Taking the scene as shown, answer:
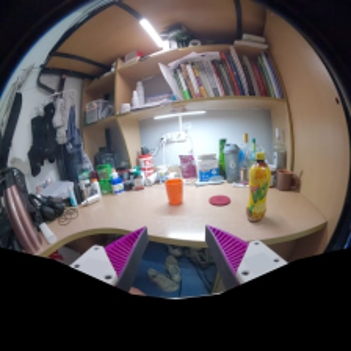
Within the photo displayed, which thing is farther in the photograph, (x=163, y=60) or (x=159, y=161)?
(x=159, y=161)

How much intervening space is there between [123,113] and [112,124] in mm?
312

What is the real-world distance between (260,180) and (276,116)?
0.645 metres

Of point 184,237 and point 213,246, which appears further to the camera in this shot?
point 184,237

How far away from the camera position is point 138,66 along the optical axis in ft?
2.087

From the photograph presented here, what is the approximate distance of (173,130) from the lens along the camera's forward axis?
1.052 metres

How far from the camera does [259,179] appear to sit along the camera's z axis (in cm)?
33.2

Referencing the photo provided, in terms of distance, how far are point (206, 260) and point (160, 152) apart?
1.016 m

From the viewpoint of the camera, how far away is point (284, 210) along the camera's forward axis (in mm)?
369

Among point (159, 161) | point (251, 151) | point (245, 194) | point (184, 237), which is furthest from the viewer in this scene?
point (159, 161)

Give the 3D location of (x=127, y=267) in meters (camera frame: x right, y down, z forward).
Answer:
(-0.036, 0.068, 0.078)

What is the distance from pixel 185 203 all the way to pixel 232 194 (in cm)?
22.1

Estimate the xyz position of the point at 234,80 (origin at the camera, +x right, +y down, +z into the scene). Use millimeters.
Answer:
(301, -490, 536)

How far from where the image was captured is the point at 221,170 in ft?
2.701

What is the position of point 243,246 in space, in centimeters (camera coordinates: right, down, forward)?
(5.5, 5.9, 9.0)

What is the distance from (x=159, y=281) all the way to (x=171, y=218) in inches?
31.82

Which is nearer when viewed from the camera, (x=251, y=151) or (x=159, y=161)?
(x=251, y=151)

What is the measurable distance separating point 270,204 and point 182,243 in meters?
0.374

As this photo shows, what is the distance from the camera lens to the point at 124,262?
8.2 centimetres

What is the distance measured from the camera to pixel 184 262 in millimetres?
1067

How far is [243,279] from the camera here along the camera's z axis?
0.171 ft

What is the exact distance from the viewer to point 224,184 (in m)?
0.750

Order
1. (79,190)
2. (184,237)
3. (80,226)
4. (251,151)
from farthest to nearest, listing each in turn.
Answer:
1. (251,151)
2. (79,190)
3. (80,226)
4. (184,237)
